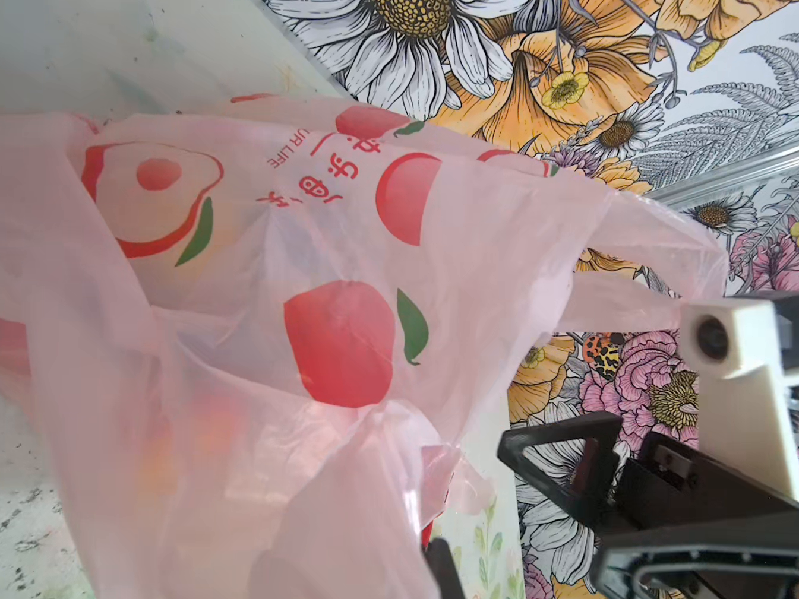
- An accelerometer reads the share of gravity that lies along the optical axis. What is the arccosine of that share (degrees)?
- 57 deg
